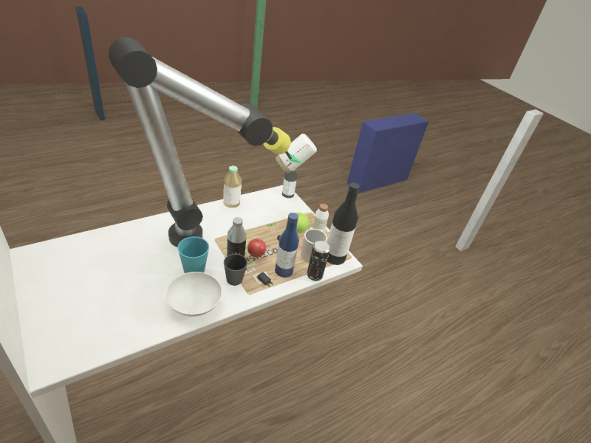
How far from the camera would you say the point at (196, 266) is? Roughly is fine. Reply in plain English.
The camera is separated from the point at (196, 266) by 123 centimetres.
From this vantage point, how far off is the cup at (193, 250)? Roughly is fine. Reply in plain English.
From the viewpoint of this photo, the cup at (193, 250) is 129 centimetres away.
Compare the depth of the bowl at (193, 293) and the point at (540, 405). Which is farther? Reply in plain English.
Of the bowl at (193, 293) and the point at (540, 405), the more remote from the camera is the point at (540, 405).
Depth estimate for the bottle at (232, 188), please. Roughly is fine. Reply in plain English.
The distance from the camera to the bottle at (232, 188) is 149 centimetres.
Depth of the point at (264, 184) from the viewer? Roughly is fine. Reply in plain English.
The distance from the camera to the point at (264, 184) is 296 centimetres.
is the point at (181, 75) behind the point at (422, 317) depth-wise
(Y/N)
N
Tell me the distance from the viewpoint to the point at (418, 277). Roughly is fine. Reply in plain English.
Measured from the camera, the point at (418, 277) is 245 centimetres away.
